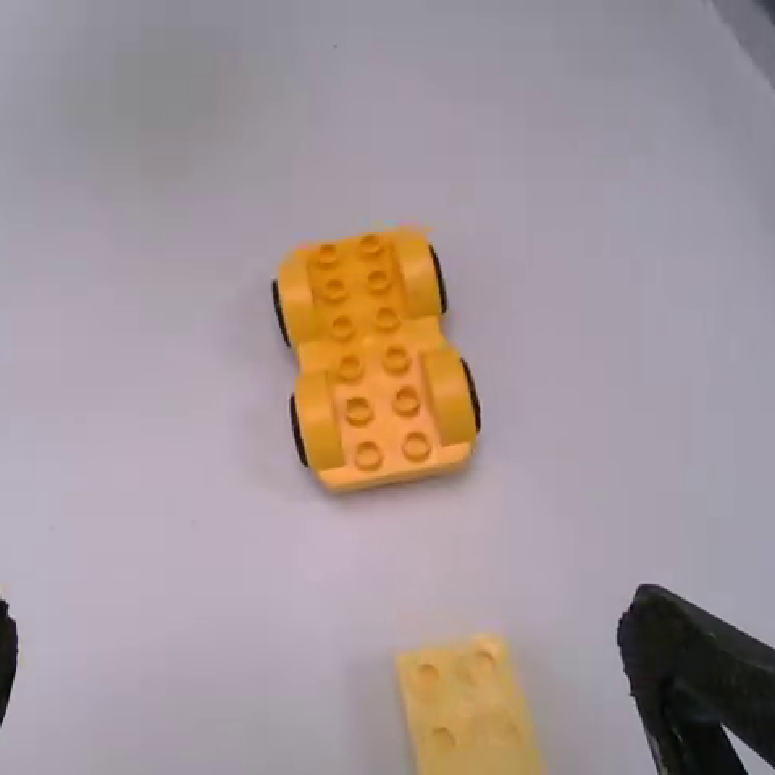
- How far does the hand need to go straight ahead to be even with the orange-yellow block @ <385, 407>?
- 118 millimetres.
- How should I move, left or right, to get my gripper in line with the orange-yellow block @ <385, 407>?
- Right.
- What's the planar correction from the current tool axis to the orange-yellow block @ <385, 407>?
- 25 millimetres right, then 24 millimetres down.
